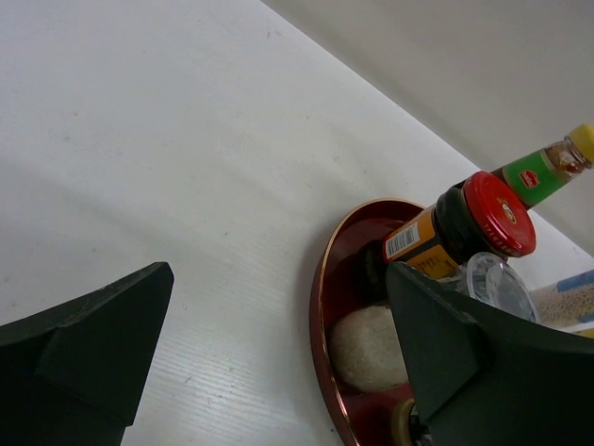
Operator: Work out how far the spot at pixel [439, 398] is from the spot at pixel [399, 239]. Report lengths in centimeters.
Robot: about 20.5 cm
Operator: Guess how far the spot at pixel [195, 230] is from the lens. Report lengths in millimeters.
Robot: about 274 mm
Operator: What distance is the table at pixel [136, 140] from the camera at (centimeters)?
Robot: about 28.3 cm
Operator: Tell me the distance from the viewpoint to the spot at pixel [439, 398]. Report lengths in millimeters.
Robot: about 98 mm
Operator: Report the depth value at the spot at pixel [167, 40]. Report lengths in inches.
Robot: about 14.1 in
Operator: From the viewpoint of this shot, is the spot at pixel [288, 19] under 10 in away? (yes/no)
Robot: no
